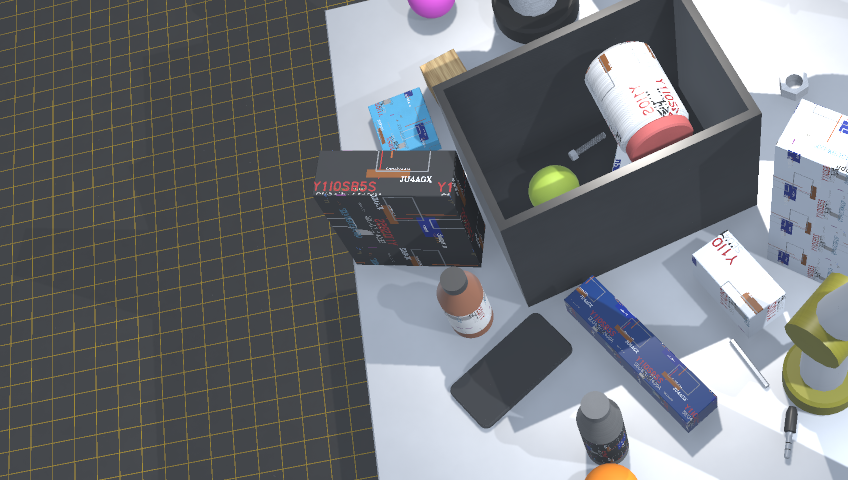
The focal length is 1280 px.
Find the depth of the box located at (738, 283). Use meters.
The camera is 1.43 m from the box located at (738, 283).
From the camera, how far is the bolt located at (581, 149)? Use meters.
Estimated at 1.60 m.
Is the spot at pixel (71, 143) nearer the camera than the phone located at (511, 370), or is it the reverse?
It looks like the phone located at (511, 370) is nearer.
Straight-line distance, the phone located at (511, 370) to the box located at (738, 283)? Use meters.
I get 0.28 m.
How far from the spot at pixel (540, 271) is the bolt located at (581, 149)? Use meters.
Looks like 0.21 m.
